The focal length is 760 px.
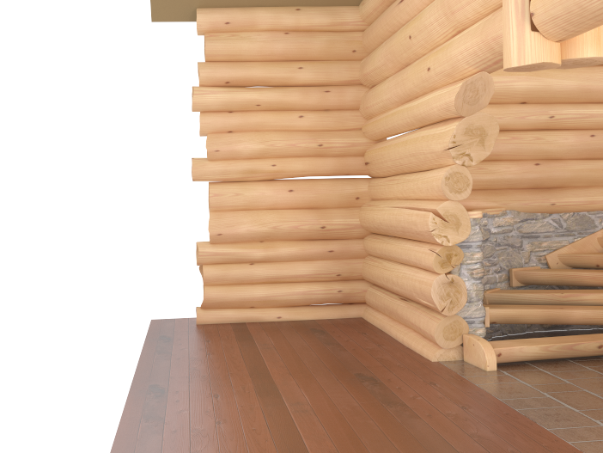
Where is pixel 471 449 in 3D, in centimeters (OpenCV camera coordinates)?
(111, 146, 513)

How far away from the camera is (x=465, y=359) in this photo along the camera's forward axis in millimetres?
7812

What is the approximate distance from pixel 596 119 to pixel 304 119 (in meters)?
3.76

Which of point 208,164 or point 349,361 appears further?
point 208,164

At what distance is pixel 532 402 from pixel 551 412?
28 centimetres

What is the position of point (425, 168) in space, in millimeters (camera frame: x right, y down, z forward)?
(1379, -643, 8529)

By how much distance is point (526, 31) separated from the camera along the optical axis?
5.48m

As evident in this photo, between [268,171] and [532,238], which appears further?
[268,171]

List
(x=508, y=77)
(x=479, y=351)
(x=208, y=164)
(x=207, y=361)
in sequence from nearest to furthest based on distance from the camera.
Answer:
1. (x=479, y=351)
2. (x=207, y=361)
3. (x=508, y=77)
4. (x=208, y=164)

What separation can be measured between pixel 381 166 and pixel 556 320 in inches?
119

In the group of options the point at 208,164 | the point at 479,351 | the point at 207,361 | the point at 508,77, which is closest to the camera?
the point at 479,351

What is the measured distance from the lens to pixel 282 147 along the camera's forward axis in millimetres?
10556

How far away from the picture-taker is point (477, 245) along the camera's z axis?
7913 millimetres

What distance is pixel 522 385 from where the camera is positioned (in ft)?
22.3

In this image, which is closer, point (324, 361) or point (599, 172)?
point (324, 361)

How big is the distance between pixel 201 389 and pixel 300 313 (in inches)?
156

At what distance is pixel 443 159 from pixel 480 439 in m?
3.25

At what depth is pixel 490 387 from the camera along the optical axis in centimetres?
677

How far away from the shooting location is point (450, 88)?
23.5ft

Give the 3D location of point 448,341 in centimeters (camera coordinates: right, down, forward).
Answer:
(148, 116, 783)

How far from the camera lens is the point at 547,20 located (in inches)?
206

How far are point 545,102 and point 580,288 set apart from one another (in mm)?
2283

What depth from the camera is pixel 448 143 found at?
742cm
